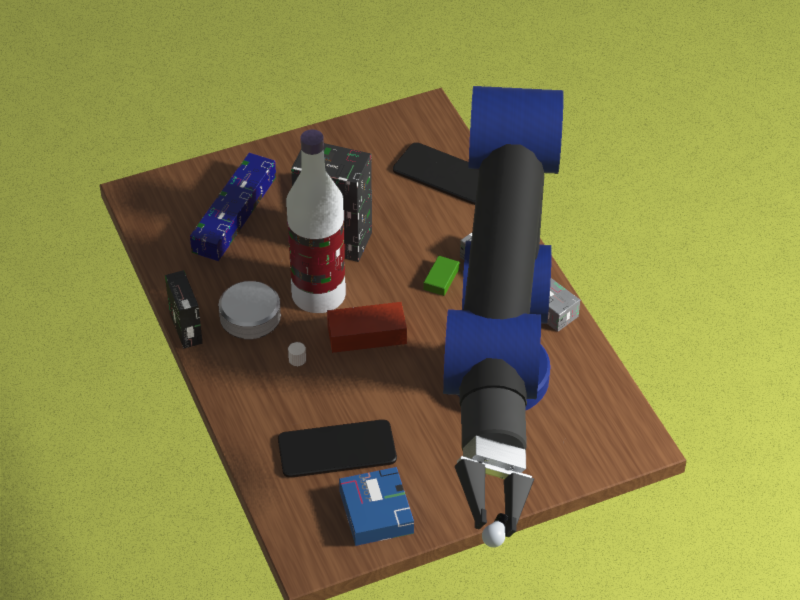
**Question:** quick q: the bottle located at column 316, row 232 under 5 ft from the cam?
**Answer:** nope

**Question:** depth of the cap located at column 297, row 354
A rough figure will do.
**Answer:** about 9 ft

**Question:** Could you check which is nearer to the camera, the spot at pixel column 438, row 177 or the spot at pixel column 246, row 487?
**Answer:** the spot at pixel column 246, row 487

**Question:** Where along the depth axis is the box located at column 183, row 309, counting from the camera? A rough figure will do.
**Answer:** about 8 ft

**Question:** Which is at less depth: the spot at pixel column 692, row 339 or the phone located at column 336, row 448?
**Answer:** the phone located at column 336, row 448

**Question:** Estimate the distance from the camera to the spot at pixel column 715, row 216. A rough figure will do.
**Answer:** about 13 ft

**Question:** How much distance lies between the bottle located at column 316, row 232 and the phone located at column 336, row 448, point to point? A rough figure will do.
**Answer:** about 1 ft

